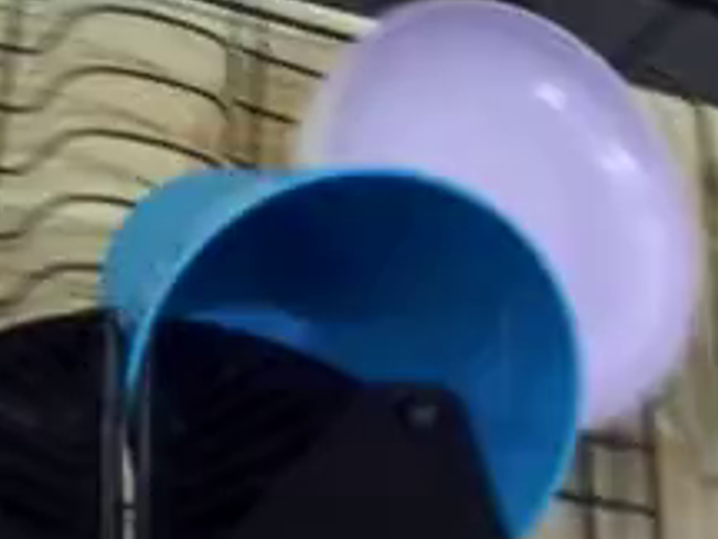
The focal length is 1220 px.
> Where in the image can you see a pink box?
Not found.
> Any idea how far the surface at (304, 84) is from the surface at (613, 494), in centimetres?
22.5
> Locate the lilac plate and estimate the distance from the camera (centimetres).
(580, 178), 55.1 centimetres
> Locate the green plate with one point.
Not in frame.
